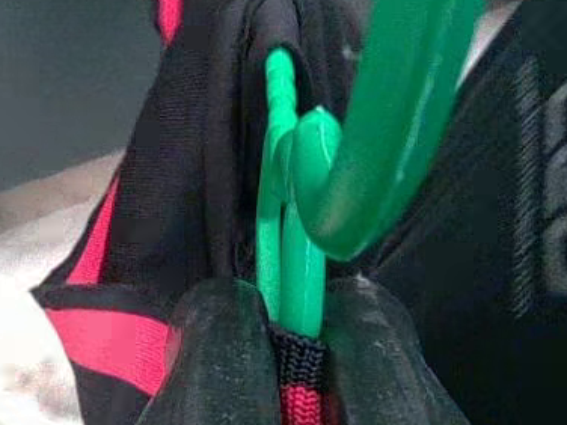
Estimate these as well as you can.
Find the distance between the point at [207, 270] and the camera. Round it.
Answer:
Approx. 12 centimeters
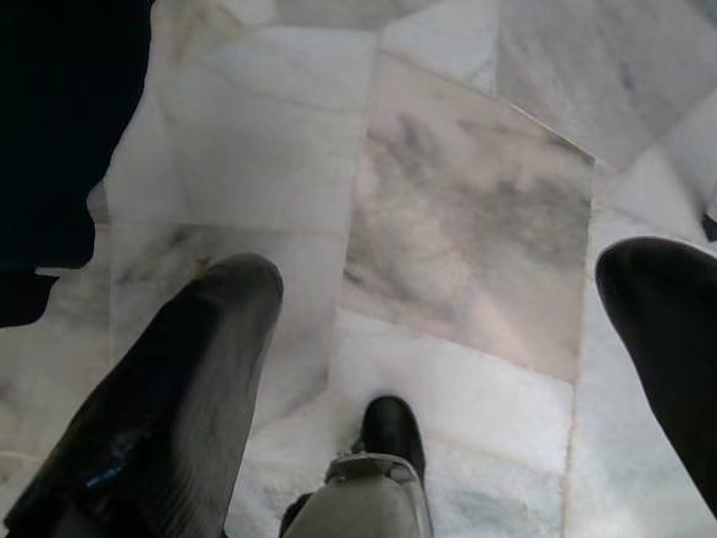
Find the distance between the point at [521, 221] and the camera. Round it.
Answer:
Approx. 63 centimeters
